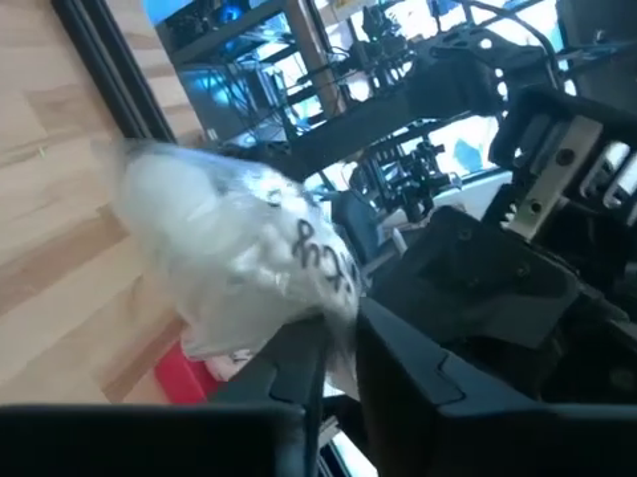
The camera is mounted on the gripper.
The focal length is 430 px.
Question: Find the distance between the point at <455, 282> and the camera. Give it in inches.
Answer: approx. 6.4 inches

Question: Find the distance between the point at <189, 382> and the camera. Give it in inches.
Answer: approx. 17.9 inches

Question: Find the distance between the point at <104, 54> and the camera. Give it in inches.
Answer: approx. 20.6 inches

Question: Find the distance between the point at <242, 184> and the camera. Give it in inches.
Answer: approx. 3.9 inches

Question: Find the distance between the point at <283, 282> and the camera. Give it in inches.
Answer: approx. 3.6 inches

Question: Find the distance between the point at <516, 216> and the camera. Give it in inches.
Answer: approx. 6.6 inches

